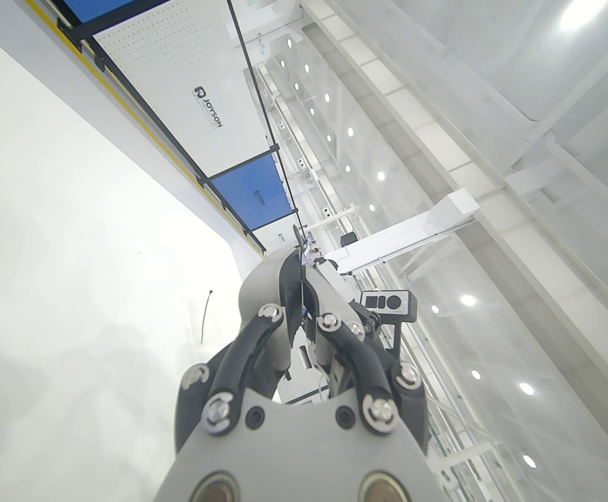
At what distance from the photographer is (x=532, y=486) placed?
322.4 centimetres

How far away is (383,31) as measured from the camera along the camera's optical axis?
10.206 ft

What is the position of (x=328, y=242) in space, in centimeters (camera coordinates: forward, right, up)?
(484.4, 77.6, 22.5)

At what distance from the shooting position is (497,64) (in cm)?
208.3

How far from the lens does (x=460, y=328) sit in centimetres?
355.2

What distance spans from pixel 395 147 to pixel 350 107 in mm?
1336

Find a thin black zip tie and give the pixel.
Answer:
[302, 294]

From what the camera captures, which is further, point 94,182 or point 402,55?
point 402,55

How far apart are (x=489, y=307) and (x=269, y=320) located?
397.5 cm

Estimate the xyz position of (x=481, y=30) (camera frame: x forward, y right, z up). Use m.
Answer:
(2.099, 1.845, 2.193)

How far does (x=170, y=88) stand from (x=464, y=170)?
9.994 ft

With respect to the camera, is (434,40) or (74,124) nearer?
(74,124)

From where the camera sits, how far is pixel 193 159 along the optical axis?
175.7cm

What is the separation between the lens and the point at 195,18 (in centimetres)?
114.1

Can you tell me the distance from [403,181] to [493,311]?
89.43 inches

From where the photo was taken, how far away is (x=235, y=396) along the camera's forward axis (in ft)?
0.210

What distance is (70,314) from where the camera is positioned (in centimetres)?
20.9

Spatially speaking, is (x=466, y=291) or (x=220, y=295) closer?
(x=220, y=295)
